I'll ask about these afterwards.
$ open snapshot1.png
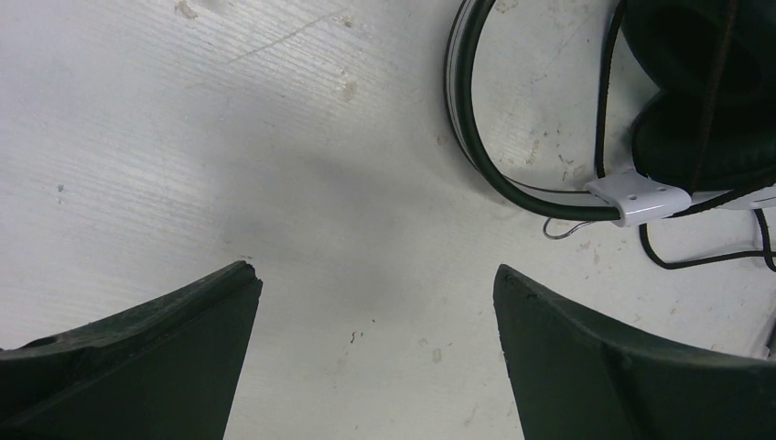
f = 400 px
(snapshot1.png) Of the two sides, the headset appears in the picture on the right.
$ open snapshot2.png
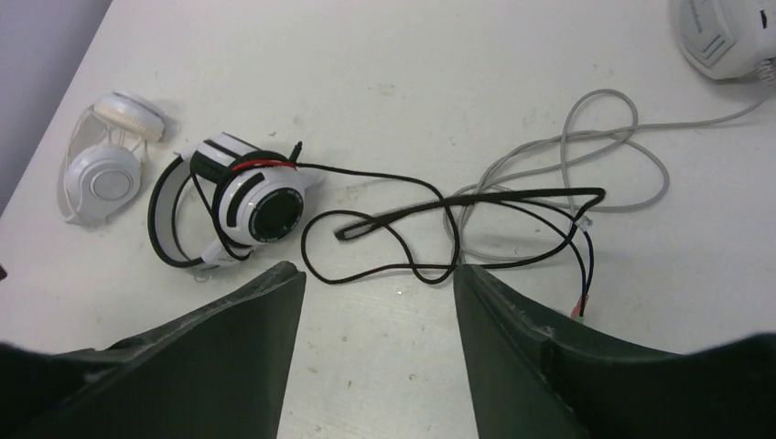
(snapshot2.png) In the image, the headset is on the left.
